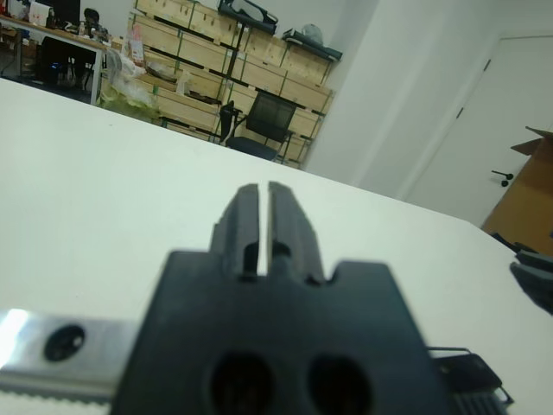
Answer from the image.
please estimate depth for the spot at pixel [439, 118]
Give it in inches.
about 101.9 in
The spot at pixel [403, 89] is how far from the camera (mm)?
about 2490 mm
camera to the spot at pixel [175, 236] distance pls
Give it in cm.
about 25.6 cm
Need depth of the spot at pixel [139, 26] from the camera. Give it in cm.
about 253.6 cm
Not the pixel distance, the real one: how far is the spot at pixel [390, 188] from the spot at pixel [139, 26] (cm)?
about 314.2 cm
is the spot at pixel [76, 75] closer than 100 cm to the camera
no
